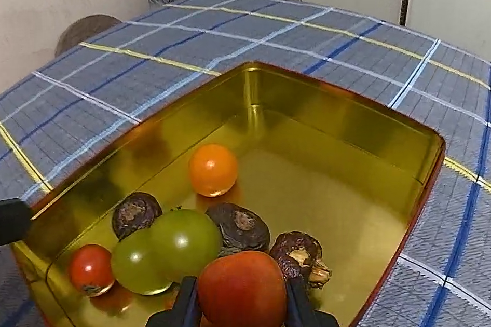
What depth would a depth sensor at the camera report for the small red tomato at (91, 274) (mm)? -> 164 millimeters.
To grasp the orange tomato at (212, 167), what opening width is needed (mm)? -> 32 millimeters.
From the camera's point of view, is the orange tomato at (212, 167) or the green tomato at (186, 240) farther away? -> The orange tomato.
